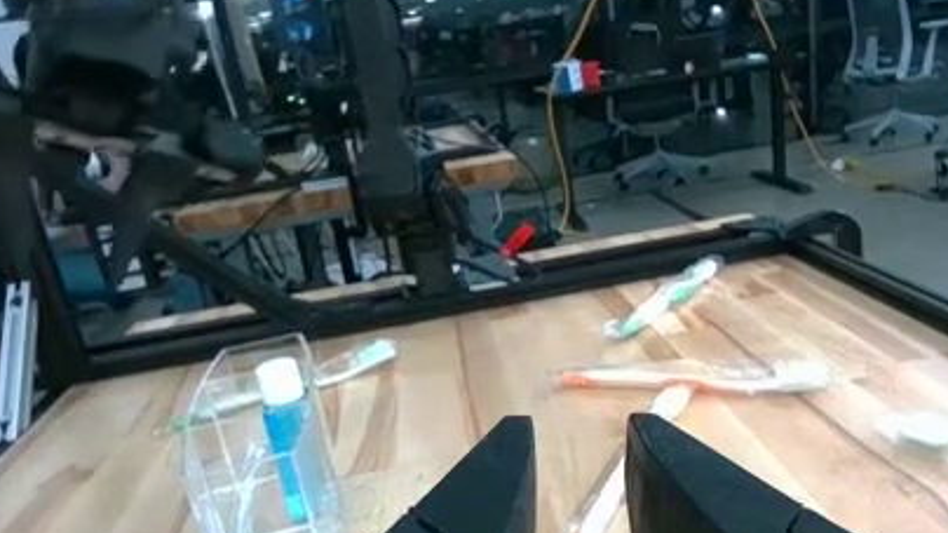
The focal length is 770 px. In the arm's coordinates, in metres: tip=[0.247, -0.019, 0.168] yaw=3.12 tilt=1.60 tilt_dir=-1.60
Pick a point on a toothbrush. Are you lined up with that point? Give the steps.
Toothbrush: pixel (939, 433)
Going straight down, the gripper lands: below the picture
Error right in the picture ≈ 0.196 m
Error up in the picture ≈ 0.293 m
Picture right, in the arm's axes = (cos(yaw), sin(yaw)) = (cos(3.12), sin(3.12)) = (-1.000, 0.022)
Picture up, in the arm's axes = (-sin(yaw), cos(yaw)) = (-0.022, -1.000)
Move = error right × picture right + error up × picture up = 0.196 × (-1.000, 0.022) + 0.293 × (-0.022, -1.000) = (-0.202, -0.289) m
Goal = tip + move = (0.247, -0.019) + (-0.202, -0.289) = (0.045, -0.308) m
Distance to move = √((-0.202)² + (-0.289)²) = 0.353 m
Lined up (within 0.02 m)? 0.353 ≥ 0.02, so no
